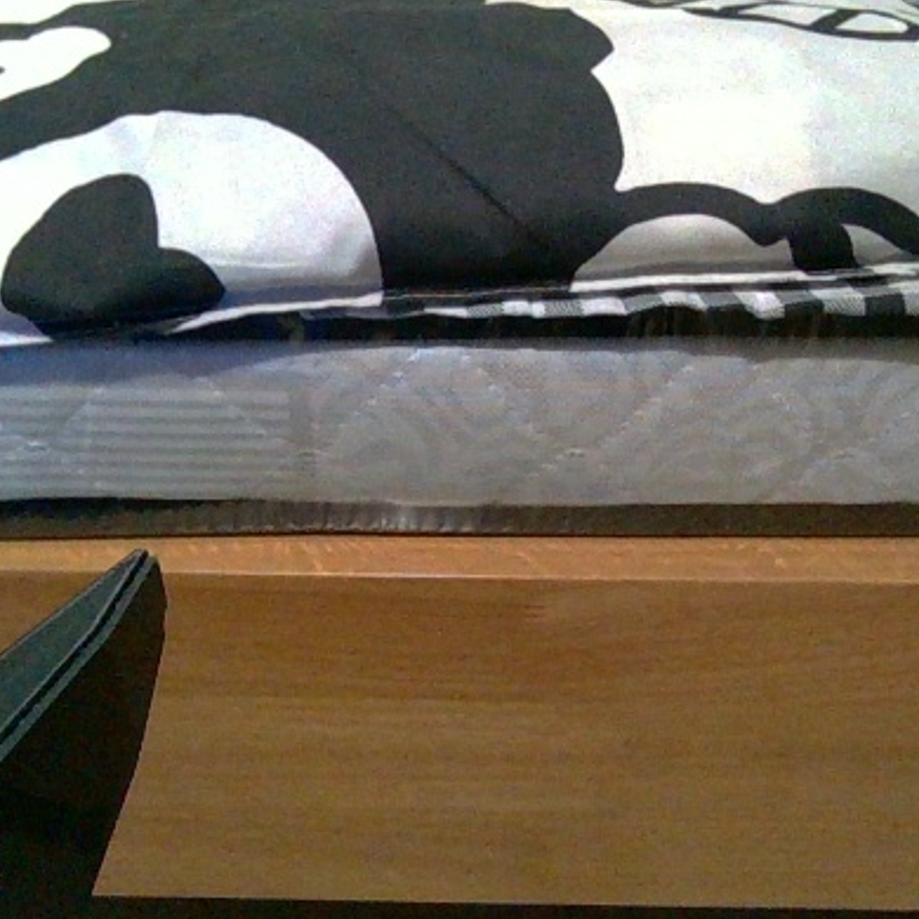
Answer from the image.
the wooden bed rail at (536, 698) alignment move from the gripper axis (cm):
right 1.2 and down 14.3
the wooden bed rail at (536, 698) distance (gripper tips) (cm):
18.1
